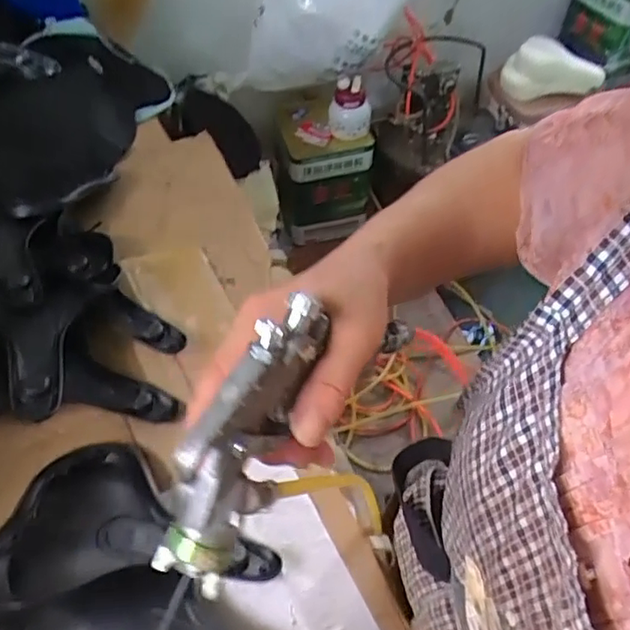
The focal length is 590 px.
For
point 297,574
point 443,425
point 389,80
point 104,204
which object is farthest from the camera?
point 389,80

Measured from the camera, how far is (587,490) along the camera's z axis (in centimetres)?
25.5

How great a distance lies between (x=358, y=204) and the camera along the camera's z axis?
1.74m

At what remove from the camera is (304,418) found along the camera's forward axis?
0.877ft

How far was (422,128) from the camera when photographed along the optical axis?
164.3 cm

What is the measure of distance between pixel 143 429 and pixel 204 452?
0.42 m

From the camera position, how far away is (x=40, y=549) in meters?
0.51

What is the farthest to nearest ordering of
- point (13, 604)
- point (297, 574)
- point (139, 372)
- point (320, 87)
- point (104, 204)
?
1. point (320, 87)
2. point (104, 204)
3. point (139, 372)
4. point (297, 574)
5. point (13, 604)

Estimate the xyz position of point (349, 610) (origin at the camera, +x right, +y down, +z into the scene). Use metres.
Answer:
(0.033, 0.276, 0.551)

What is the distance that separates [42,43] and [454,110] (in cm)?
108.3

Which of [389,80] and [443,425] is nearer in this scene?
[443,425]

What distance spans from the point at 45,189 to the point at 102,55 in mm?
290

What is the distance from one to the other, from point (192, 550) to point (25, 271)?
49.0cm

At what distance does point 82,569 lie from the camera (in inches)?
19.92

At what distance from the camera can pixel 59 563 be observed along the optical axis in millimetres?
503

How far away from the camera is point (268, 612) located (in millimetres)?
528

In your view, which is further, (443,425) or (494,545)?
(443,425)

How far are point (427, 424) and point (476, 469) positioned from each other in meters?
1.13

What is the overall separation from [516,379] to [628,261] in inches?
3.20

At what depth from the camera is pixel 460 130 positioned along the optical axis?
66.93 inches

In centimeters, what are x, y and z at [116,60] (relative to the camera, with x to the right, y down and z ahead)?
(-32.8, -42.1, 97.6)

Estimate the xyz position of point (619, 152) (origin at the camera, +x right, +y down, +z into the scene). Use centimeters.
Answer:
(14.8, -7.9, 28.8)

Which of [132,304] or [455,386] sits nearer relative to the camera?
[132,304]
